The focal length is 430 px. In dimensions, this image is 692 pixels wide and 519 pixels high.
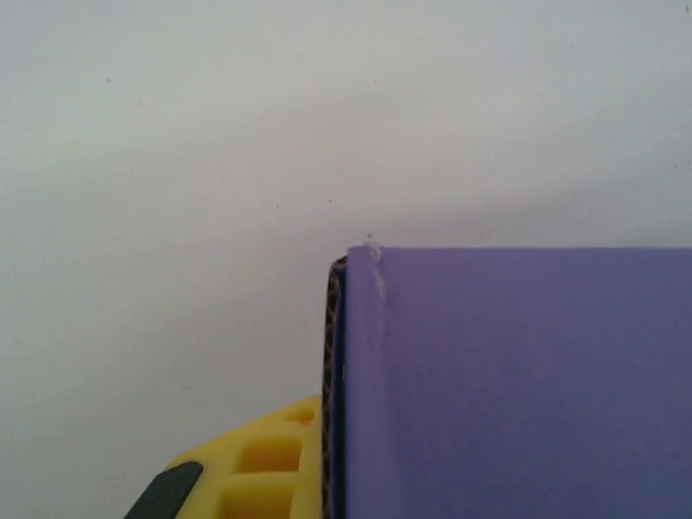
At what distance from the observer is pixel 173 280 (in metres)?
0.16

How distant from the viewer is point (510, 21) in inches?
9.29

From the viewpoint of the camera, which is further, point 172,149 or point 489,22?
point 489,22

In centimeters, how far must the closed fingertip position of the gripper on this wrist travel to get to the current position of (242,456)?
3.2

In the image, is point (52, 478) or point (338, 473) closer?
point (338, 473)

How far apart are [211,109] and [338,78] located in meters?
0.06

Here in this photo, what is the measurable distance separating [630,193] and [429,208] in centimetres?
9.0

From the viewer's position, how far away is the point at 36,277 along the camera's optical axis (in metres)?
0.16

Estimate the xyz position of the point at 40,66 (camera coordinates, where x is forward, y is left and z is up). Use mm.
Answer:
(209, 150, 96)

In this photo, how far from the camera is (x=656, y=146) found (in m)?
0.20

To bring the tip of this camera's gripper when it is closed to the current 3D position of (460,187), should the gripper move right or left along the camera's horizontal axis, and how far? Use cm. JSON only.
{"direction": "right", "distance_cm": 4.9}

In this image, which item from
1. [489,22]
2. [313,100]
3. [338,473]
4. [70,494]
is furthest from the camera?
[489,22]

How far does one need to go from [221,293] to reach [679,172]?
206 mm

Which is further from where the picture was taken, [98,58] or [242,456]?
[98,58]

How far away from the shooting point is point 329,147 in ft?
0.62

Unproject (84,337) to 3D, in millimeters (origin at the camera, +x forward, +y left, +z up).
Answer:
(147, 90, -27)

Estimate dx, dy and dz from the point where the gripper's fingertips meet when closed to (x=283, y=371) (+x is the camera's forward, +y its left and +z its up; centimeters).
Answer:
(5.1, 2.2, -0.3)

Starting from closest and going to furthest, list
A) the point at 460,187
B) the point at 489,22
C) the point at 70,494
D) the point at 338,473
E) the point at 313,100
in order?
the point at 338,473
the point at 70,494
the point at 460,187
the point at 313,100
the point at 489,22

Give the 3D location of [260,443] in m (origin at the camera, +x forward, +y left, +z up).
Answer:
(0.071, 0.014, -0.031)

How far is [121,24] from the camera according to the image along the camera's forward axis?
226 mm

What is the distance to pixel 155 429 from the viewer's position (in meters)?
0.13

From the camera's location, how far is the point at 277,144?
0.623 feet

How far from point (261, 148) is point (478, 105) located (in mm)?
106

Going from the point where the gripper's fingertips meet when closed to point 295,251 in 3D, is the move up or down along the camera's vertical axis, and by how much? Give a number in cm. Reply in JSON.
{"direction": "up", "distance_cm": 3.8}

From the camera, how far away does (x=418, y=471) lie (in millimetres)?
63

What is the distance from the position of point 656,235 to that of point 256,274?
163 mm

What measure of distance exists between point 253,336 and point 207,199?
0.06 m
